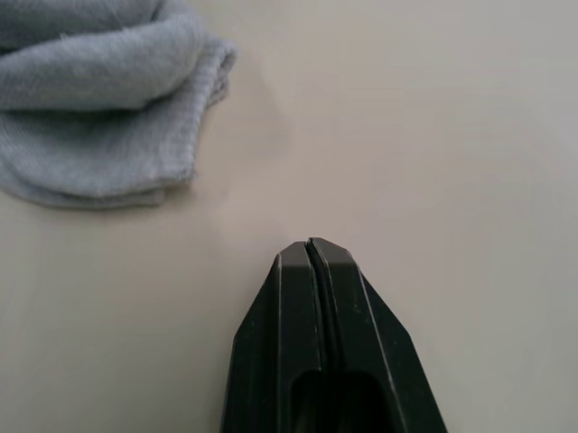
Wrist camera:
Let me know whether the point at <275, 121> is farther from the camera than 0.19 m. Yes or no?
no

